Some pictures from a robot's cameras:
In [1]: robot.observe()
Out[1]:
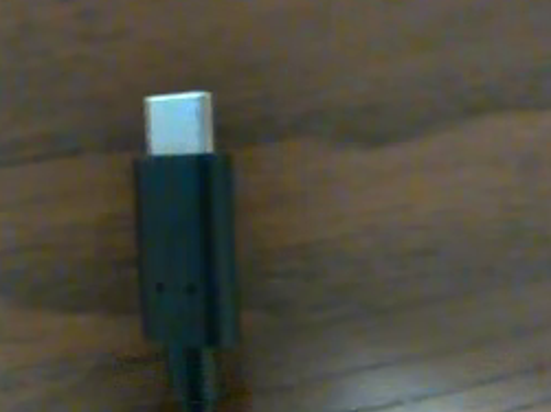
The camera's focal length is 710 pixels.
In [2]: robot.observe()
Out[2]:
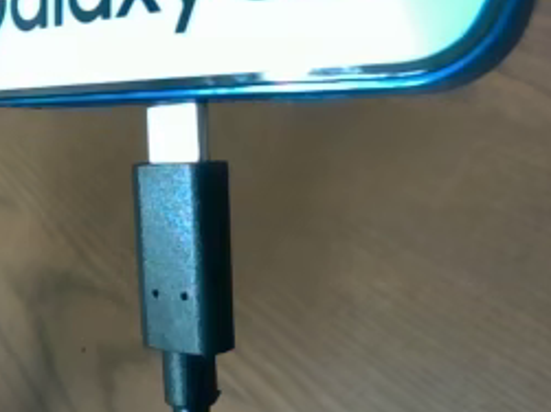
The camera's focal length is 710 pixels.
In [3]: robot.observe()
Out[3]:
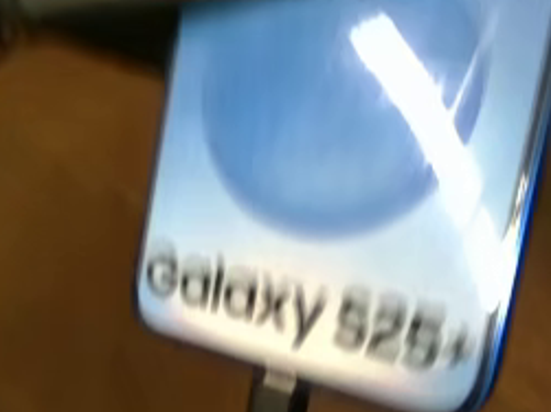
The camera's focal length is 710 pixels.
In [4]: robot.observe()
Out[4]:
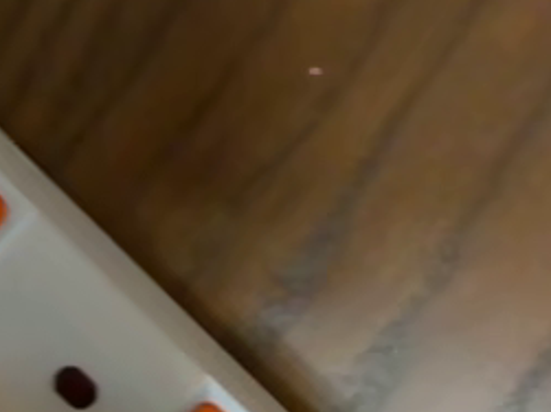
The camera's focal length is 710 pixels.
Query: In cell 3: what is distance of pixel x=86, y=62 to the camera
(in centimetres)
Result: 72.3 cm.
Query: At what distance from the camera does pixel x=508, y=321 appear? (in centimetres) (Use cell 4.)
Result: 12.5 cm.
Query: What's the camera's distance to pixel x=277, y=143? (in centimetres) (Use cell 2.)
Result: 40.6 cm.
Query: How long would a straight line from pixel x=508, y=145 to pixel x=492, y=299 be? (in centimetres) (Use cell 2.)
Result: 7.3 cm.
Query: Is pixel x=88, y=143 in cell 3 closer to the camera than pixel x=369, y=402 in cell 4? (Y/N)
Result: N.
